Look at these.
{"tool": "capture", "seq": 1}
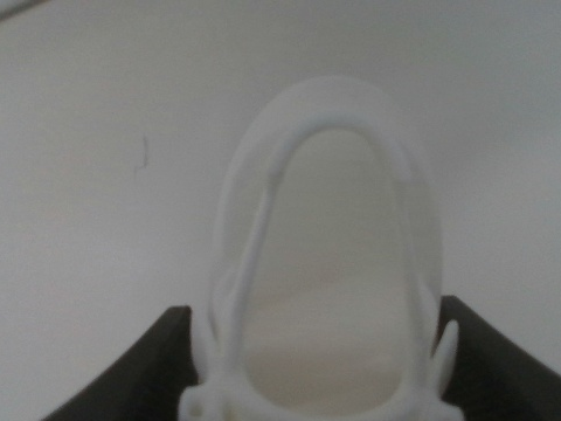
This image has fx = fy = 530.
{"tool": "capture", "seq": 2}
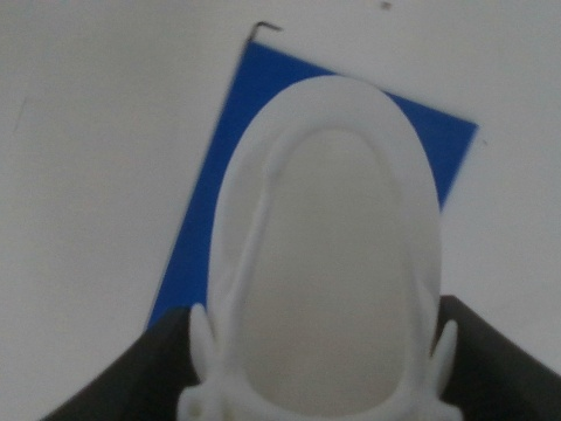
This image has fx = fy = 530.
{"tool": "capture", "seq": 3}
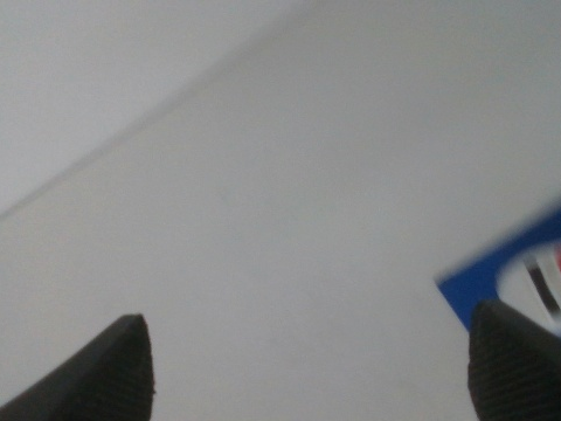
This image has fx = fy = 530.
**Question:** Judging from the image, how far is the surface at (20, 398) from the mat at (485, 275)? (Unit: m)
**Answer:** 0.383

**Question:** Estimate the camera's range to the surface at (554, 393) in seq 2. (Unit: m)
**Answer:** 0.076

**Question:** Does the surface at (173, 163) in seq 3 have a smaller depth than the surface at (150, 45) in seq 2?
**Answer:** No

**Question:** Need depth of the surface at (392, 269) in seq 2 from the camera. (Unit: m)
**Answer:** 0.138

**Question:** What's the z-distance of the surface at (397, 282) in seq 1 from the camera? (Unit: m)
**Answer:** 0.133

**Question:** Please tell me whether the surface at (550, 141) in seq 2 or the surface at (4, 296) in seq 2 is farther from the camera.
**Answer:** surface at (4, 296) in seq 2

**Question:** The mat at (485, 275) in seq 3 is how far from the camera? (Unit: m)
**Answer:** 0.410

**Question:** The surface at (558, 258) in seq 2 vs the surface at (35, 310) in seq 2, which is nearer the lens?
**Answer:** surface at (558, 258) in seq 2

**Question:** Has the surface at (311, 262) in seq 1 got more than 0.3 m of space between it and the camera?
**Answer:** No

